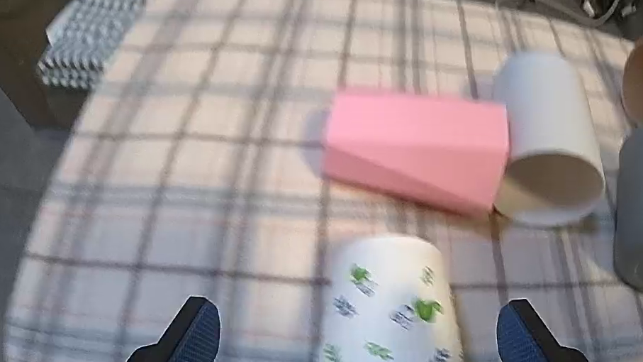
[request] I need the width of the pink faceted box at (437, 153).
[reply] 56 mm
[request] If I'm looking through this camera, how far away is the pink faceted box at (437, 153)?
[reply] 221 mm
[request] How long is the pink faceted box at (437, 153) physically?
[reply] 95 mm
